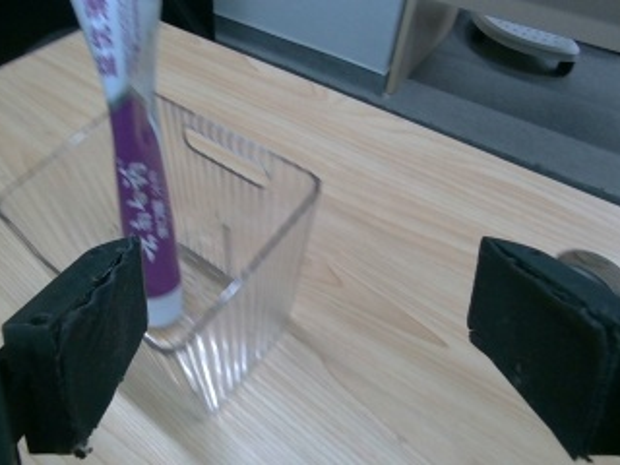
So which is further, the spot at [407, 22] or the spot at [411, 442]? Answer: The spot at [407, 22]
At what distance from the camera does the spot at [68, 229] appear? Use inches. Answer: 7.9 inches
Note to self: check how much farther the spot at [305, 392] is from the camera than the spot at [262, 264]. Use inches. Answer: 3.1 inches
What's the camera depth reading for the spot at [481, 24]? Use inches. Answer: 63.3 inches
What is the depth value of the spot at [225, 254]? Use inches. Answer: 10.0 inches
how far between the spot at [411, 442] and the spot at [407, 22]
Use inches. Answer: 51.5 inches
